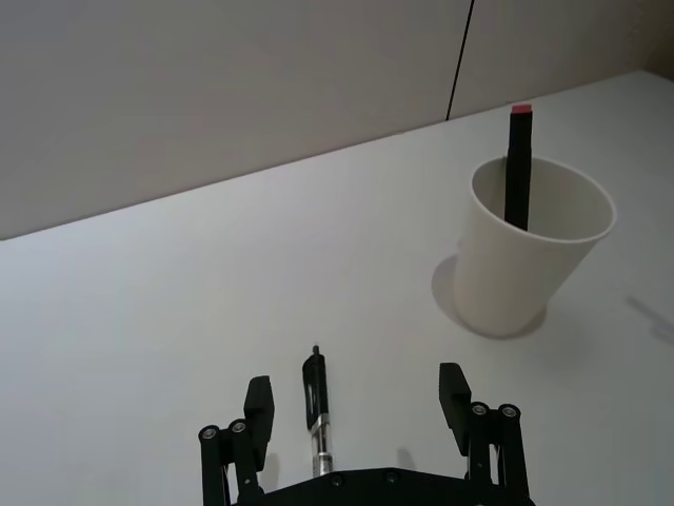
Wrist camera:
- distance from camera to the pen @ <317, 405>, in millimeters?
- about 265 millimeters
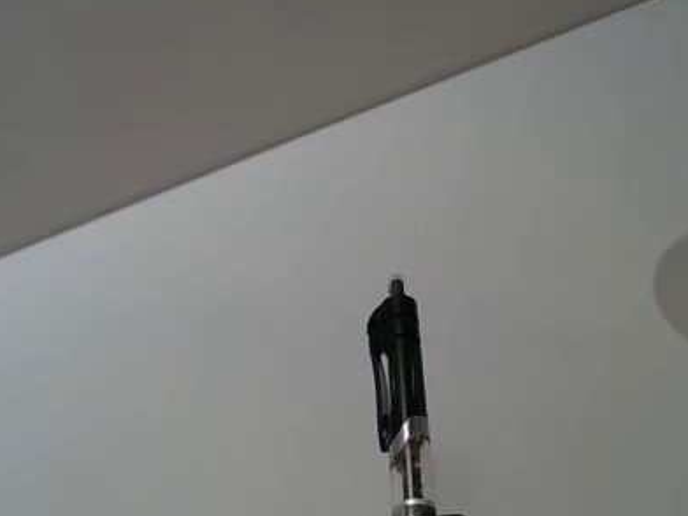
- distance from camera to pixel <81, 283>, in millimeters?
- about 355 millimeters
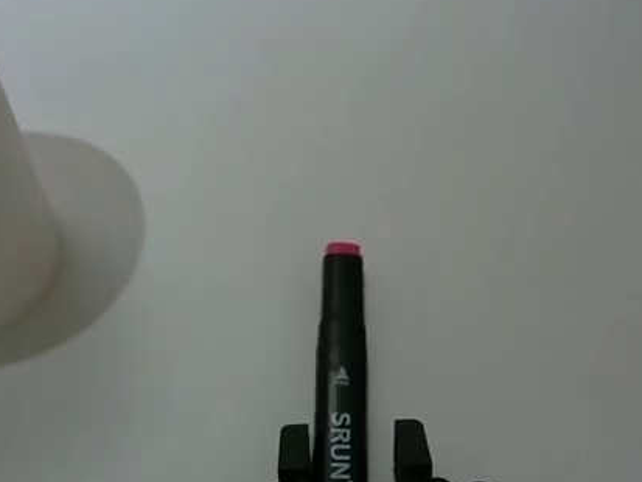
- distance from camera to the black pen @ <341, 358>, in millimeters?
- about 175 millimeters
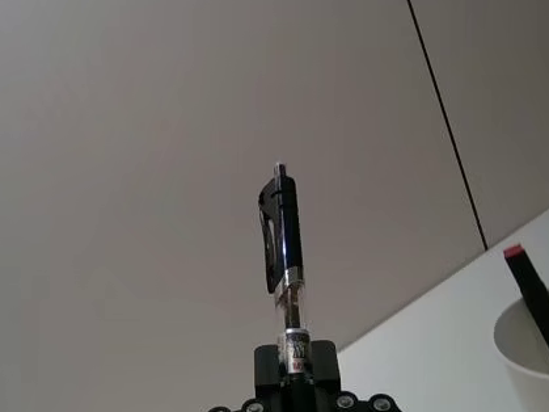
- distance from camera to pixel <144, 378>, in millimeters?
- about 480 millimeters
